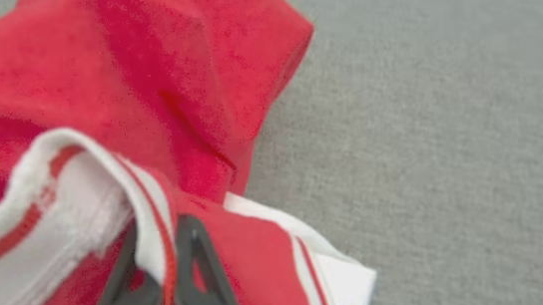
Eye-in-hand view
Operator: Which has the lower depth value, point column 345, row 241 or point column 372, row 62?
A: point column 345, row 241
B: point column 372, row 62
Robot: A
Operator: Which is the more distant of point column 530, row 268 and point column 336, row 47?
A: point column 336, row 47
B: point column 530, row 268
Robot: A
Operator: I want to know how far point column 527, row 151 is from the camera.
A: 9.7 cm
B: 6.3 cm
C: 22.5 cm
D: 14.8 cm
Robot: C
Operator: So how far away from us is point column 154, row 69 in this picture?
A: 59.7 cm
B: 12.6 cm
C: 130.0 cm
D: 27.4 cm
Robot: B
Operator: Check: point column 506, row 7 nearer than 69 cm to camera?
A: Yes
B: No
Robot: A
Operator: How far is point column 372, row 62 away from point column 530, row 268?
A: 11.1 cm
B: 7.8 cm
C: 15.8 cm
D: 5.5 cm
Robot: A
